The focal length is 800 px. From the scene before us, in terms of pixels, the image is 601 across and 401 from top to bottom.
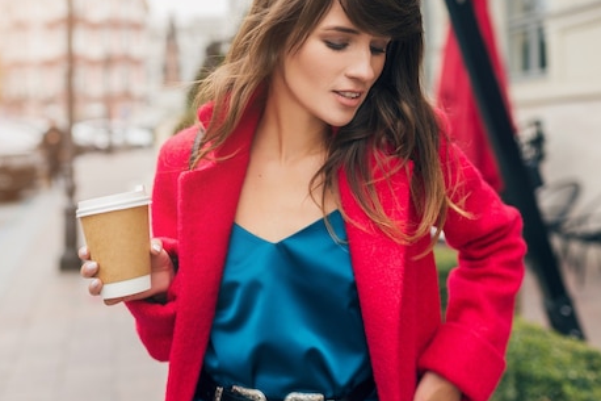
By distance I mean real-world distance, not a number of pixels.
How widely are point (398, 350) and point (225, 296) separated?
37 centimetres

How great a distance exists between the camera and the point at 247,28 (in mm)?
1752

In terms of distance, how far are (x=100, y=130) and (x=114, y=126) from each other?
3.00m

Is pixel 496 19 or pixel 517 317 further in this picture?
pixel 496 19

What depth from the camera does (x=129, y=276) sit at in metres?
1.55

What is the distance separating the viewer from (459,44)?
136 inches

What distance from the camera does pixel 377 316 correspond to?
61.5 inches

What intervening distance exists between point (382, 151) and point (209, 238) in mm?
412

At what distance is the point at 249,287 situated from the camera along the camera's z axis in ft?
5.25

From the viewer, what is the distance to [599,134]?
26.7ft

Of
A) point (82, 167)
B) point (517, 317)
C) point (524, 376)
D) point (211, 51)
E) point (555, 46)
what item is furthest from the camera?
point (82, 167)

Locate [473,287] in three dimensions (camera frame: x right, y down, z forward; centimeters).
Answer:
(37, 19, 171)

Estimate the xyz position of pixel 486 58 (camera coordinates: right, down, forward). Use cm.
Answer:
(80, -61, 344)

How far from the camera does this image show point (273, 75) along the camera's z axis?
1791 mm

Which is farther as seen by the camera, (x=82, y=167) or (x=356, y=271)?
(x=82, y=167)

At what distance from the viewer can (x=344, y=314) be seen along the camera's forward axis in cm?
160

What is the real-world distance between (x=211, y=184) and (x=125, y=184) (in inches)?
747

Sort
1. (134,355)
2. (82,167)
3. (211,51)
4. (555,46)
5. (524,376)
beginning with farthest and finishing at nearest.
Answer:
(82,167) > (555,46) > (134,355) > (211,51) > (524,376)

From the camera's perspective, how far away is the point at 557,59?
881cm

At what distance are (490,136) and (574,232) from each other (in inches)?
163

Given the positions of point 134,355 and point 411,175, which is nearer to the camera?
point 411,175

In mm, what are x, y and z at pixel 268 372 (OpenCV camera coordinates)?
(-64, 342, 1585)

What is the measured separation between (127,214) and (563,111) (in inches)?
314
